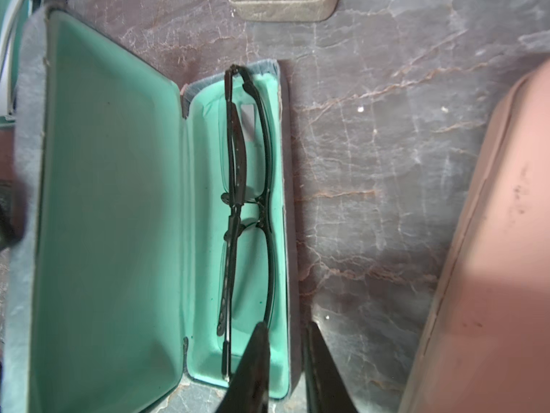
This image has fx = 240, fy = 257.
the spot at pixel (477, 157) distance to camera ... 4 inches
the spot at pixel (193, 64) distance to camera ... 7 inches
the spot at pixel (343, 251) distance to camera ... 5 inches
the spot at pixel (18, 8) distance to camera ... 10 inches
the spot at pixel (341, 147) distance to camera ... 5 inches
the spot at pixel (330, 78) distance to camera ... 5 inches
